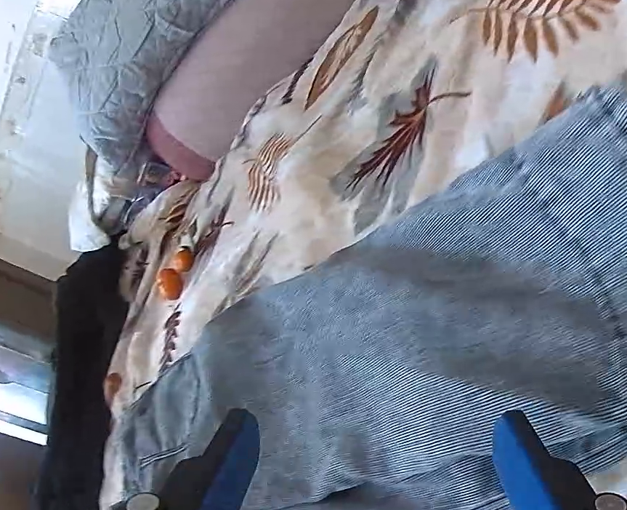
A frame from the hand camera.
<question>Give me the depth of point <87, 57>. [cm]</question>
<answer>The depth is 79.8cm.</answer>
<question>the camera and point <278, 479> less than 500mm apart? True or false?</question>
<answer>true</answer>
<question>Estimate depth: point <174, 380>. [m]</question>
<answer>The depth is 0.454m.</answer>
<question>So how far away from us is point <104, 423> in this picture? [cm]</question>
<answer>About 77.1cm.</answer>
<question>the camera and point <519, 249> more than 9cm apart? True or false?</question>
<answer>true</answer>
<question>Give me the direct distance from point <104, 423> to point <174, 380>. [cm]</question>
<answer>I'd say 45.7cm.</answer>
